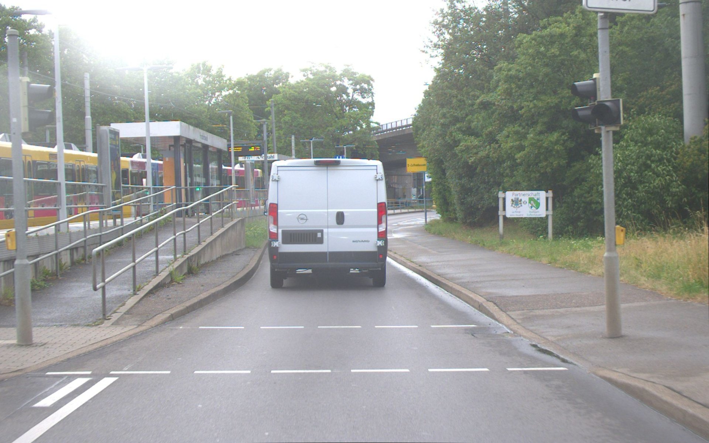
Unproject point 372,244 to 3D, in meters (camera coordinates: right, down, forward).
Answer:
(0.33, 0.44, 20.68)

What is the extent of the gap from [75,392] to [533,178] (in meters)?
24.4

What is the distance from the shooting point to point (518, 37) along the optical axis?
135ft

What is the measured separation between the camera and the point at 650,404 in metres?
9.09

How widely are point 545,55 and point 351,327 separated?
67.2 ft

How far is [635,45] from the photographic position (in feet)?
108

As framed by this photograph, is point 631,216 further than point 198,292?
Yes

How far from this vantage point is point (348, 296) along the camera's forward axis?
757 inches

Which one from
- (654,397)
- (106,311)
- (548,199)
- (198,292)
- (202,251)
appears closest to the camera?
(654,397)

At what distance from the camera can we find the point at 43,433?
7.97 metres

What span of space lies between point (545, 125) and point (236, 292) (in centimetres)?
1529

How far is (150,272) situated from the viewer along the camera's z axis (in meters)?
20.2

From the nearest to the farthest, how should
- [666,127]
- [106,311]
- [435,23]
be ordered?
1. [106,311]
2. [666,127]
3. [435,23]

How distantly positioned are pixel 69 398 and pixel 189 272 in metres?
11.7

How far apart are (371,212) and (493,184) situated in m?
21.1

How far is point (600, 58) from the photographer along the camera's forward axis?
3199cm

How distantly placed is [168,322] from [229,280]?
5.50 meters

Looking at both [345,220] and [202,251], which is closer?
[345,220]

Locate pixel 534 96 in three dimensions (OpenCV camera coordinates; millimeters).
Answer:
(4799, -3151, 33338)

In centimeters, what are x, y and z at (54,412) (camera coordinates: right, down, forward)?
(-206, 135, 875)

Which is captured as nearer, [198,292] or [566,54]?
[198,292]

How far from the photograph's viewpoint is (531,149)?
3234 cm

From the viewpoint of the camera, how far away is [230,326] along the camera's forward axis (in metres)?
14.9
